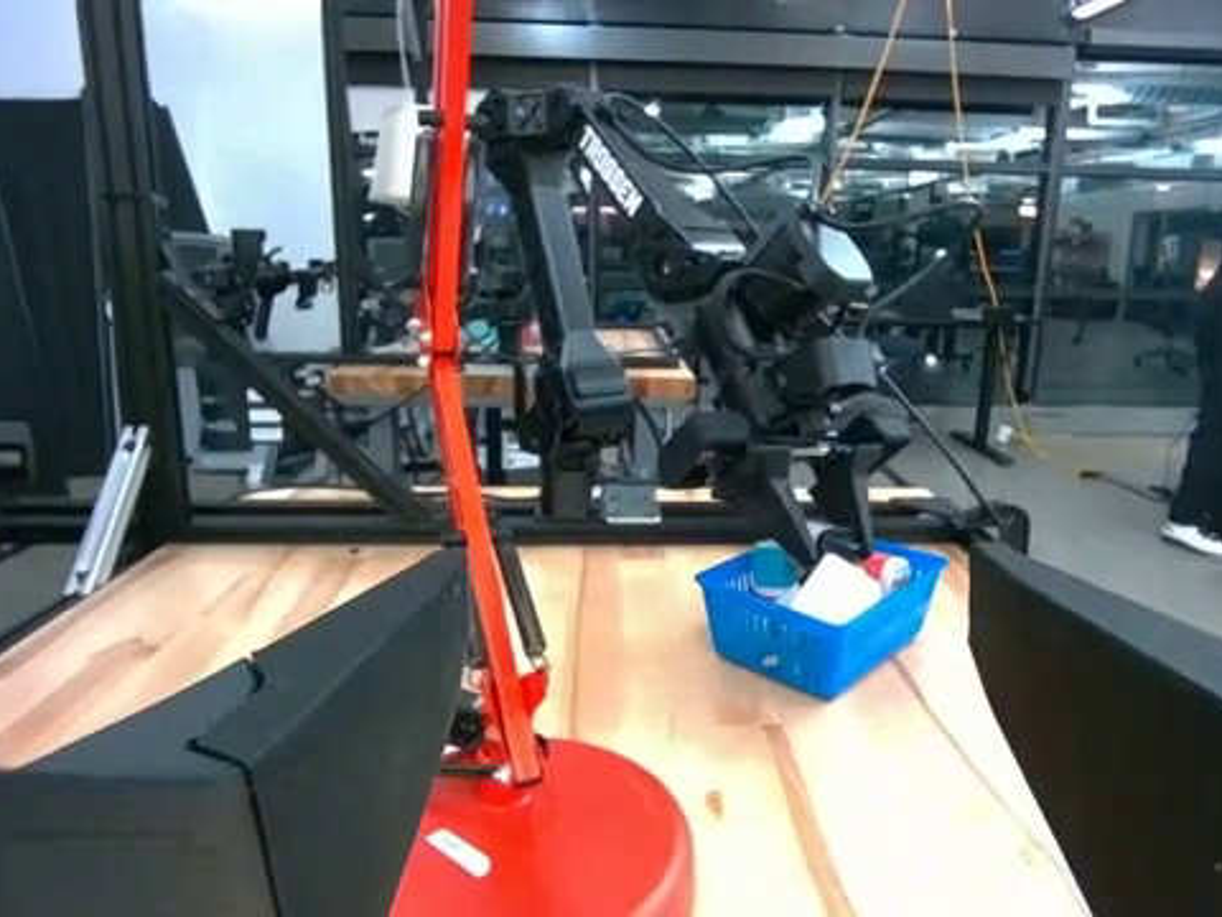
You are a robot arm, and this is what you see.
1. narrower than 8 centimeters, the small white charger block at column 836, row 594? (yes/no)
yes
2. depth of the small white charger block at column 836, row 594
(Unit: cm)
50.8
